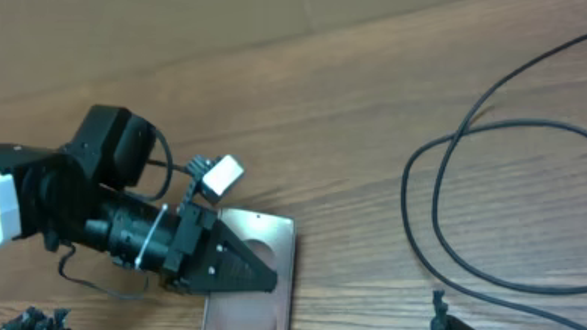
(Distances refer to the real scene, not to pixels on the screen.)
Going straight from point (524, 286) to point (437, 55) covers 11.7 inches.
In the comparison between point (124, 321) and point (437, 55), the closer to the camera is point (124, 321).
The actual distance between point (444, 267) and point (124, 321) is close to 13.2 inches.
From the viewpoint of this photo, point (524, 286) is 17.2 inches away.
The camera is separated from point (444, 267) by 18.4 inches.
